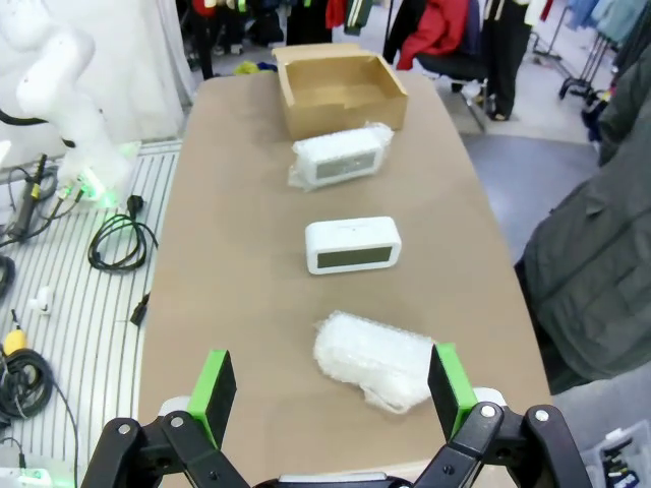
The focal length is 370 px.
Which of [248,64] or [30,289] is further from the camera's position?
[248,64]

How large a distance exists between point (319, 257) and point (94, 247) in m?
0.54

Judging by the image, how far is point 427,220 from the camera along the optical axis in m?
0.63

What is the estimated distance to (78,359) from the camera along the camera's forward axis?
59.7 centimetres

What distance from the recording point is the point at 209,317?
1.707 ft

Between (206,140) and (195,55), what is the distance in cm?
227.8

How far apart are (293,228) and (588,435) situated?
1.60 metres

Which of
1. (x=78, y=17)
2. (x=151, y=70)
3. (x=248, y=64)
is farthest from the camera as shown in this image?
(x=248, y=64)

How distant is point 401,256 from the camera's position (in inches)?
23.01

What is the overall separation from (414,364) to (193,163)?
1.824ft

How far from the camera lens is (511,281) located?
563 millimetres

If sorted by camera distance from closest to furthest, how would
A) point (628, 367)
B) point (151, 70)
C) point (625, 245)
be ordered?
point (625, 245) < point (628, 367) < point (151, 70)

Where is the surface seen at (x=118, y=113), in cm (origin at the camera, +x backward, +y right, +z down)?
(-173.9, -114.9, -76.5)

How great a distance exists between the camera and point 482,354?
495mm

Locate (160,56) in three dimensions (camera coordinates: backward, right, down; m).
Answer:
(-1.617, -0.862, -1.016)

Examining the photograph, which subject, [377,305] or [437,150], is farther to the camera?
[437,150]

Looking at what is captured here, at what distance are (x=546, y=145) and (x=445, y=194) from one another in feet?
6.95

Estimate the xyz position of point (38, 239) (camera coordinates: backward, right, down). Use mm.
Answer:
(-746, -734, -30)

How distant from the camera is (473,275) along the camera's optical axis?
1.867ft

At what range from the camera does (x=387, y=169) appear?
69.2 centimetres

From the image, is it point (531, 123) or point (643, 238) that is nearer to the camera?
point (643, 238)

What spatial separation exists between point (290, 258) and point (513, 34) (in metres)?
2.25

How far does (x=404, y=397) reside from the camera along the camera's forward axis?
0.40m
